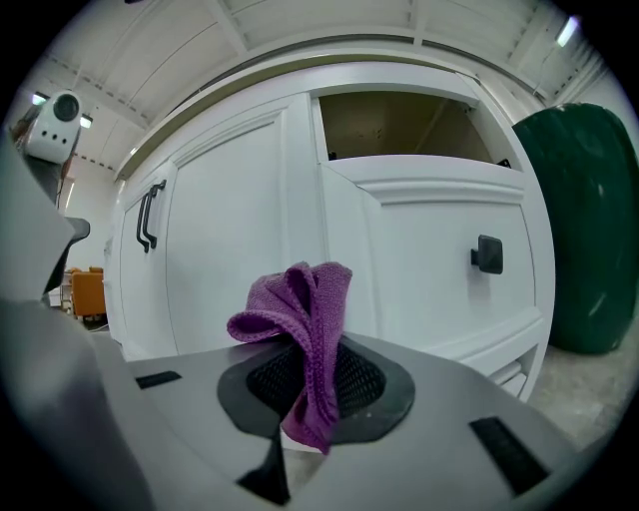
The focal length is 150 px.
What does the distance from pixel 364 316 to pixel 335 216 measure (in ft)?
0.27

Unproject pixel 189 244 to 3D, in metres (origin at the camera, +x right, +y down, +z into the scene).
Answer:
(-0.171, -0.015, 0.159)

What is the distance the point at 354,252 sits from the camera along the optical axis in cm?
11.4

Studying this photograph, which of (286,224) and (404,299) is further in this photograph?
(286,224)

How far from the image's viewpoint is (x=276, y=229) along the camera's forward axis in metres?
0.14

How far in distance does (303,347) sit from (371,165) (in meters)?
0.15

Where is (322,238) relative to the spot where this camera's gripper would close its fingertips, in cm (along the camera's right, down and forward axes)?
(0.9, -6.8, 2.1)

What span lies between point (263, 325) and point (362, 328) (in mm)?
74

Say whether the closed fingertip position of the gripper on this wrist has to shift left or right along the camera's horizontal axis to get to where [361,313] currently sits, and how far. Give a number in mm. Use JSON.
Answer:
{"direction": "right", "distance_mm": 38}

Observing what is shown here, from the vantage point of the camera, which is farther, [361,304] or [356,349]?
[361,304]

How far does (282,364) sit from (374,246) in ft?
0.33

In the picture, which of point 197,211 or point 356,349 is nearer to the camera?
point 356,349

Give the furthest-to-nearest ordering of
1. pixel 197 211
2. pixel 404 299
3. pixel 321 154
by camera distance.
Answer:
pixel 197 211, pixel 321 154, pixel 404 299

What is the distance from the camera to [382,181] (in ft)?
0.37

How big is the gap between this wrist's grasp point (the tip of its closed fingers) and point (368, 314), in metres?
0.04

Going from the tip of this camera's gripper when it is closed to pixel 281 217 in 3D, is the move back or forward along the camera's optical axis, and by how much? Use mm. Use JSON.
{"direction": "forward", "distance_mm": 32}

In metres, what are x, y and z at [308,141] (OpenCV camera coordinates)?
(-0.014, -0.124, 0.140)

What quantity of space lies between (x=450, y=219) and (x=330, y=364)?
0.15 metres

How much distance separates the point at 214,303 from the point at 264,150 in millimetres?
188

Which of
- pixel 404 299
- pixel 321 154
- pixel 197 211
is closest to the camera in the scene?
pixel 404 299

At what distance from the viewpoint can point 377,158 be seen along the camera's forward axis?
116mm

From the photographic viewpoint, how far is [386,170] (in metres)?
0.11

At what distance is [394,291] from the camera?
0.361ft

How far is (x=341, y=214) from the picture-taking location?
118mm

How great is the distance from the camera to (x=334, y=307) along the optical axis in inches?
3.30

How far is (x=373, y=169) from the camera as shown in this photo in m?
0.12

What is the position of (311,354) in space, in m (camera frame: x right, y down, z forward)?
(-0.006, 0.055, 0.076)
